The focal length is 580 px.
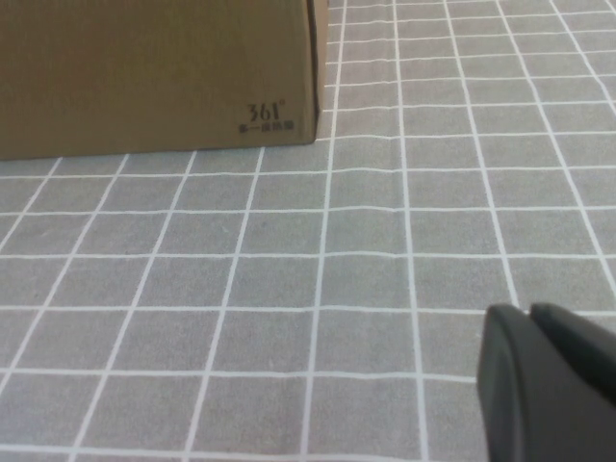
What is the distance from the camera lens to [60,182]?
395 millimetres

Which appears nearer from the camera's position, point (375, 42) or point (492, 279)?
point (492, 279)

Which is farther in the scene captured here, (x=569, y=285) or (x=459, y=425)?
(x=569, y=285)

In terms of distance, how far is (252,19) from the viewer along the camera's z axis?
34.2 cm

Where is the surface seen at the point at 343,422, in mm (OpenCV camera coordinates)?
(18, 77, 244)

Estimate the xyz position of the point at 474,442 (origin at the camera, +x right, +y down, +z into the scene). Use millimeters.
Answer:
(70, 82, 233)

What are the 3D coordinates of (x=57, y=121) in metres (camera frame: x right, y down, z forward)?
(-0.165, -0.079, 0.397)

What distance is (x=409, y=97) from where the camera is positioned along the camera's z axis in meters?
0.44

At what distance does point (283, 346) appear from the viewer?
276 millimetres

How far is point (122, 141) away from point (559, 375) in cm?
37.5

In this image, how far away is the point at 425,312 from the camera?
28.5 centimetres

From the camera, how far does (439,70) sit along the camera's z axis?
0.47 meters

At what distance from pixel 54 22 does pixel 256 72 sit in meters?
0.12

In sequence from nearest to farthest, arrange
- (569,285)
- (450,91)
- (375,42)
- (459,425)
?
(459,425) < (569,285) < (450,91) < (375,42)

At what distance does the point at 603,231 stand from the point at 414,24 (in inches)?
11.89

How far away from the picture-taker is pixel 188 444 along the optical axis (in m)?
0.24

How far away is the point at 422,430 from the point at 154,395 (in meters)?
0.12

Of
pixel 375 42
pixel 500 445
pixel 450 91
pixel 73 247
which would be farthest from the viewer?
pixel 375 42

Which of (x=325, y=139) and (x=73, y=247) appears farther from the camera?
(x=325, y=139)

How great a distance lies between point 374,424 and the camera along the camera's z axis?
0.24 meters

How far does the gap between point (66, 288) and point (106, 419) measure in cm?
9.2

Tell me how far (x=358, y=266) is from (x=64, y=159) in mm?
237

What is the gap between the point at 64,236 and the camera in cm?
35.1
